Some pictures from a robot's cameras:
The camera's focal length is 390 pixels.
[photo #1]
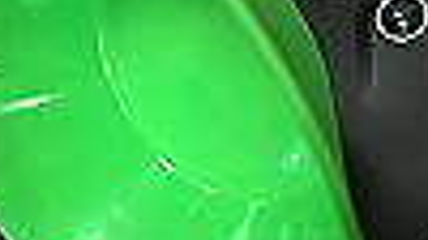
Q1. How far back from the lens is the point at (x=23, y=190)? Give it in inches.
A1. 7.8

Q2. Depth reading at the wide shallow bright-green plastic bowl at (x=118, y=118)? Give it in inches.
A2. 7.8

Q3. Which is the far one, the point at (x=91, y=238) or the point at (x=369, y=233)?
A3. point at (x=369, y=233)

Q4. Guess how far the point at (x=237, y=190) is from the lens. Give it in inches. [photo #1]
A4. 7.0

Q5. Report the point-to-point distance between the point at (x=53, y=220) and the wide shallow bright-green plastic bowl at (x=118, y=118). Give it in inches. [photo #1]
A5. 2.3

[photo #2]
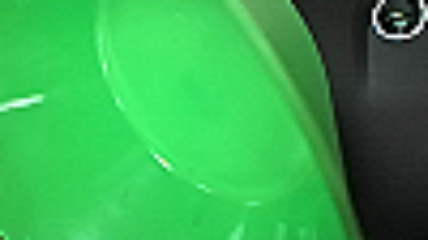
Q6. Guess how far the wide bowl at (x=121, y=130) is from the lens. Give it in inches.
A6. 8.1

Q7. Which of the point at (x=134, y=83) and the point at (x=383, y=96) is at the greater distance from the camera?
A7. point at (x=383, y=96)

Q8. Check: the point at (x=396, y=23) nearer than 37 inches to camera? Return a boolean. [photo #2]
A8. true

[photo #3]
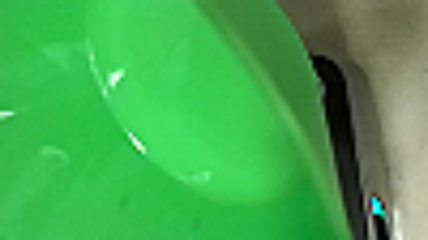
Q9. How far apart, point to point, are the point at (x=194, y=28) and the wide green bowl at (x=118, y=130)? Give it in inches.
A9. 3.0

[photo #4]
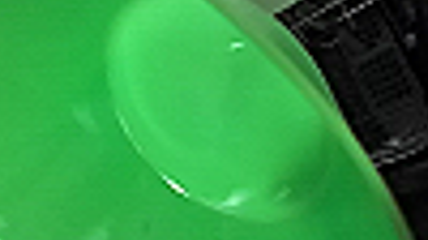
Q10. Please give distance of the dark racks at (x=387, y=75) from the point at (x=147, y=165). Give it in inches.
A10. 19.9

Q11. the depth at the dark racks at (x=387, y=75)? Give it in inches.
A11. 23.6

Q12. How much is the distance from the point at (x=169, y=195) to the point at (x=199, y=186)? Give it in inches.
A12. 0.7

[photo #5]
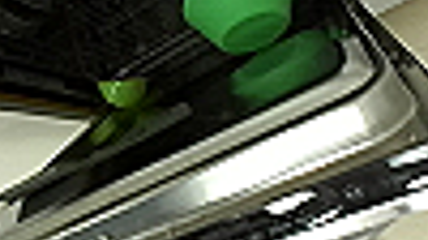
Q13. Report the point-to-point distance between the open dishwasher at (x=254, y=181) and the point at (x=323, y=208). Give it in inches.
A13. 2.0

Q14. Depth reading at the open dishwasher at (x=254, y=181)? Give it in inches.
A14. 10.6

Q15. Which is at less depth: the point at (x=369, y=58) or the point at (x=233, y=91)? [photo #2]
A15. point at (x=233, y=91)

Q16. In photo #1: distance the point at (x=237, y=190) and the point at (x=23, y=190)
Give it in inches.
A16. 4.1

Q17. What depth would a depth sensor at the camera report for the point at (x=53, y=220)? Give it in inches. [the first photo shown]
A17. 7.9

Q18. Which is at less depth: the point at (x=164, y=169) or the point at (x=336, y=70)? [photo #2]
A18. point at (x=164, y=169)

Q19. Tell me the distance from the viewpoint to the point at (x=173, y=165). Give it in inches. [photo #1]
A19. 7.7

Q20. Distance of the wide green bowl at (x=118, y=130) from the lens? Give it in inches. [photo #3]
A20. 8.7

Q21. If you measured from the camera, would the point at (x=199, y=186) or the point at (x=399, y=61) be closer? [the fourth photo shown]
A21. point at (x=199, y=186)

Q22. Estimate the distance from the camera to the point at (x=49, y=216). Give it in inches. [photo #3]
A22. 8.5

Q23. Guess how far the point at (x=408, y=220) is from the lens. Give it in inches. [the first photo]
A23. 14.6

